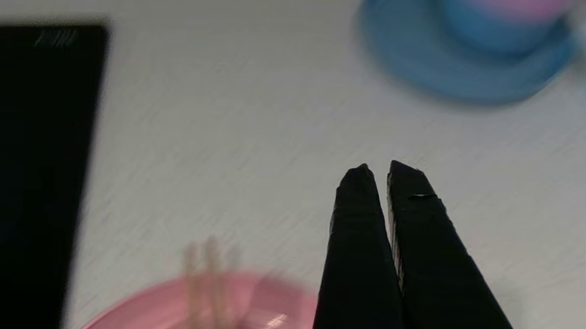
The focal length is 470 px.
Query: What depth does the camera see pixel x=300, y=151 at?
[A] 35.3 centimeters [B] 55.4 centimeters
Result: A
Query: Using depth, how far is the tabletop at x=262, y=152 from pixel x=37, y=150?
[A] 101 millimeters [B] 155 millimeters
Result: B
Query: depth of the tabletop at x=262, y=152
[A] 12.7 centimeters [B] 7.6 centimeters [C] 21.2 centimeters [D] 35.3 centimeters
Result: D
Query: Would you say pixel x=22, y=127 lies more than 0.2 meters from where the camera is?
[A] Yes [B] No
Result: A
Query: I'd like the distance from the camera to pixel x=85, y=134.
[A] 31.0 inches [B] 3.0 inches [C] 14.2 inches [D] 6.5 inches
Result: C
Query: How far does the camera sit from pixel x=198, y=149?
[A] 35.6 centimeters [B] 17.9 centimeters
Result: A
